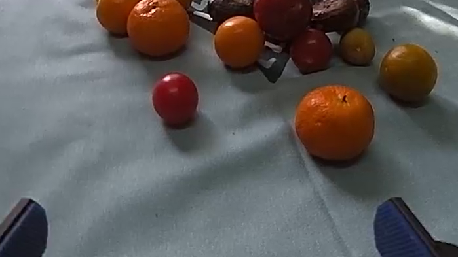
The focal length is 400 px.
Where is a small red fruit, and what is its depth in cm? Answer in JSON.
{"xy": [174, 98], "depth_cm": 23.3}
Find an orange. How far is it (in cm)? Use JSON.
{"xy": [335, 123], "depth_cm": 20.1}
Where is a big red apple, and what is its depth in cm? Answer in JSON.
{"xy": [282, 10], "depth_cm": 25.6}
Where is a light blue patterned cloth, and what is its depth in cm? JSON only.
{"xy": [79, 169], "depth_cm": 21.8}
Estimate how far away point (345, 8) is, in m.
0.27
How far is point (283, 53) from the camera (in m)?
0.29
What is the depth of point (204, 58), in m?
0.29
